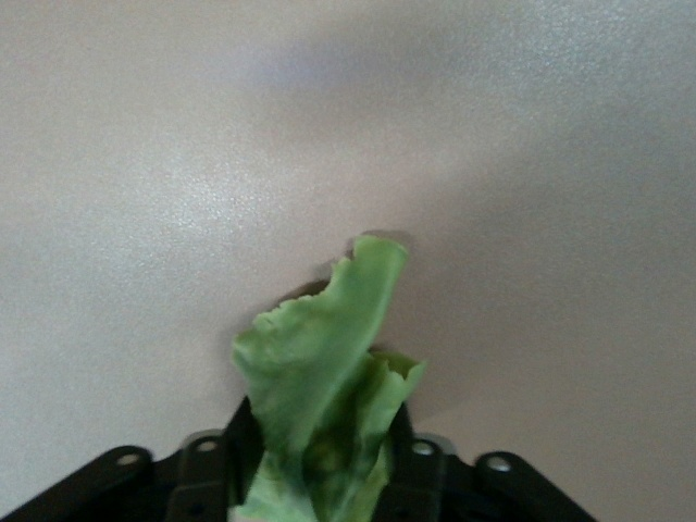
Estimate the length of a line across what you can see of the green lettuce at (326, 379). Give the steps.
Actual span: about 5.5 cm
Opposite edges: (246, 382), (418, 377)
Span in the image = sqrt((418 - 246)^2 + (382 - 377)^2) = 172 px
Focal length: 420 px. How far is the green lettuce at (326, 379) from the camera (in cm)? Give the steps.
Distance from the camera = focal length * actual span / span in the image = 420 * 5.5 / 172 = 13.4 cm
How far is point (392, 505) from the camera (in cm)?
8.8
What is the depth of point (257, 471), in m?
0.132
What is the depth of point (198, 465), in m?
0.109
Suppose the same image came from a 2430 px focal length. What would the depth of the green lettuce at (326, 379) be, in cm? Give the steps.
Distance from the camera = focal length * actual span / span in the image = 2430 * 5.5 / 172 = 77.7 cm
